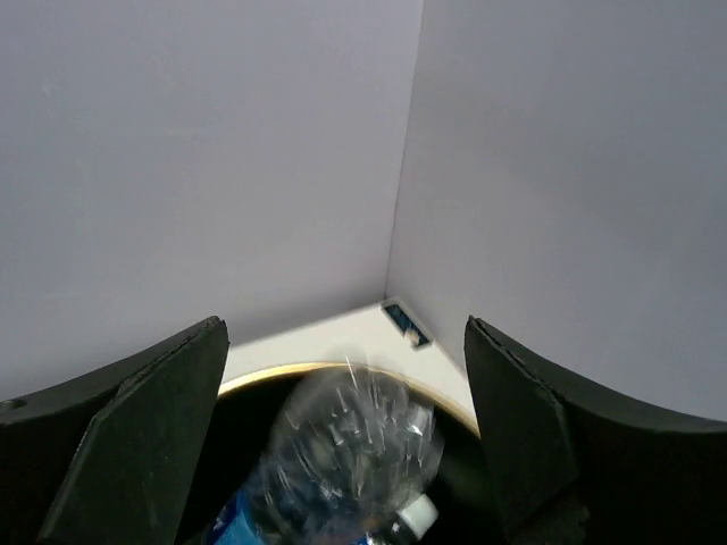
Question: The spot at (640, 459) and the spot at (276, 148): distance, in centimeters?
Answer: 55.5 centimeters

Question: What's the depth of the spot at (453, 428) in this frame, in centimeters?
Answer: 26.5 centimeters

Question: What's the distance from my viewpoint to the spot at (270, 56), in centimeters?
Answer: 49.4 centimeters

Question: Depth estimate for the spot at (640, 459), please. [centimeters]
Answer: 5.5 centimeters

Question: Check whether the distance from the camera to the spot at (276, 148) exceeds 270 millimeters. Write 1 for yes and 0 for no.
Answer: 1

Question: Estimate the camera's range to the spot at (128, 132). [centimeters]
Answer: 46.8 centimeters

